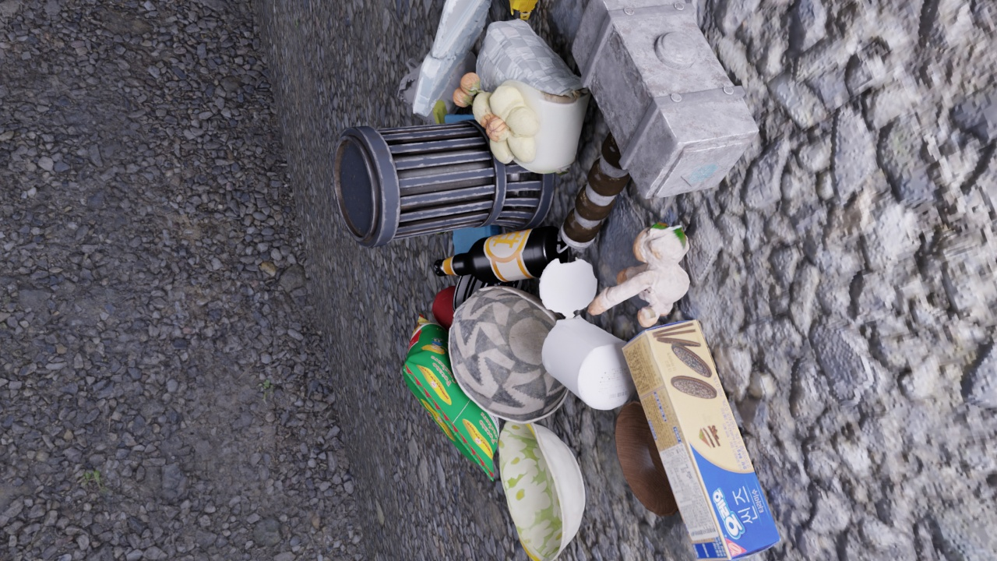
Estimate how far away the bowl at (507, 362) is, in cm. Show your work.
Edge pixels: (507, 286), (507, 421)
Actual span ≈ 17.1 cm
Apparent span = 421 - 286 = 135 px
Focal length ≈ 710 px
Depth = focal length * actual span / apparent span = 710 * 17.1 / 135 = 89.9 cm
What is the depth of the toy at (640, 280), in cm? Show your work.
Edge pixels: (660, 223), (597, 315)
Actual span ≈ 10.3 cm
Apparent span = sqrt((660 - 597)^2 + (315 - 223)^2) = 112 px
Depth = focal length * actual span / apparent span = 710 * 10.3 / 112 = 65.3 cm
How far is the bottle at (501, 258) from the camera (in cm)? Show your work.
Edge pixels: (433, 270), (567, 247)
Actual span ≈ 17.0 cm
Apparent span = sqrt((567 - 433)^2 + (270 - 247)^2) = 136 px
Depth = focal length * actual span / apparent span = 710 * 17.0 / 136 = 88.8 cm
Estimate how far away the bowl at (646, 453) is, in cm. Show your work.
Edge pixels: (624, 404), (663, 516)
Actual span ≈ 12.0 cm
Apparent span = sqrt((663 - 624)^2 + (516 - 404)^2) = 119 px
Depth = focal length * actual span / apparent span = 710 * 12.0 / 119 = 71.6 cm
